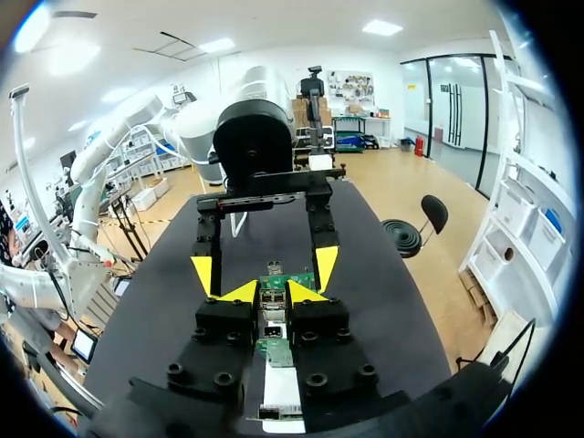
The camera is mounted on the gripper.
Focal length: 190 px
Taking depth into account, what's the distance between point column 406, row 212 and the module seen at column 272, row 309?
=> 212.3 cm
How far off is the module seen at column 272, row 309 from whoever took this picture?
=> 10.7 cm
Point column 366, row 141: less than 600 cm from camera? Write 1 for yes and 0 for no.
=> 1
